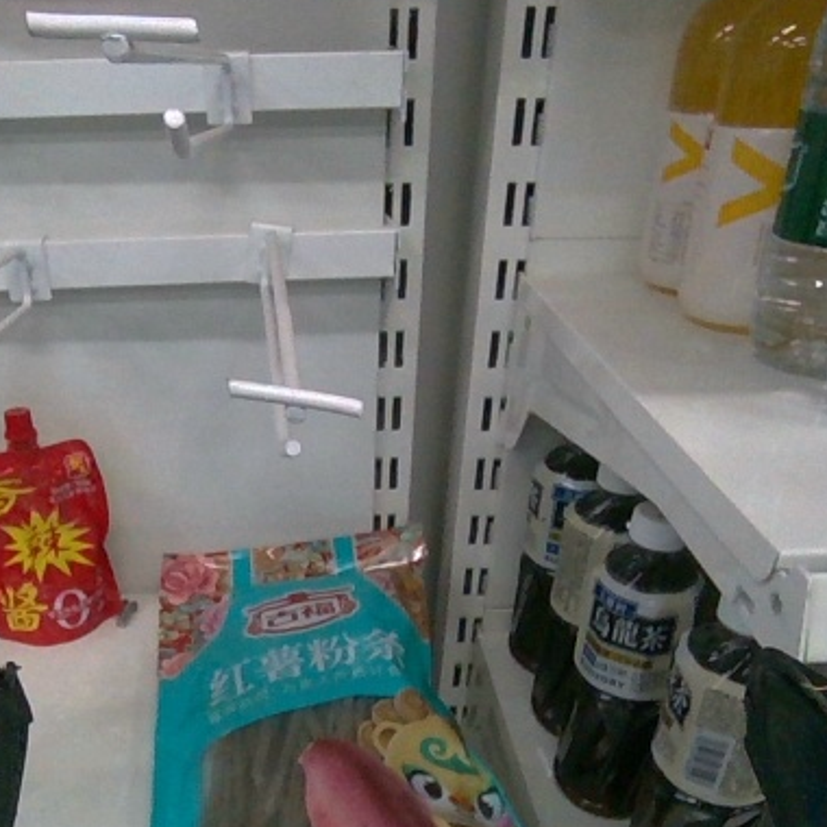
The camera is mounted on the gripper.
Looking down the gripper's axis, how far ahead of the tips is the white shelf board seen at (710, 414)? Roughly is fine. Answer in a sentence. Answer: Ignoring sideways offset, the white shelf board seen at (710, 414) is ahead of the fingertips along the approach axis by 11in.
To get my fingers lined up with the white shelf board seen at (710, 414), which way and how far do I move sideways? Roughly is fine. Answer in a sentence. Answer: Seen from the wrist camera, the white shelf board seen at (710, 414) is offset from the fingertips by 7in to the right.
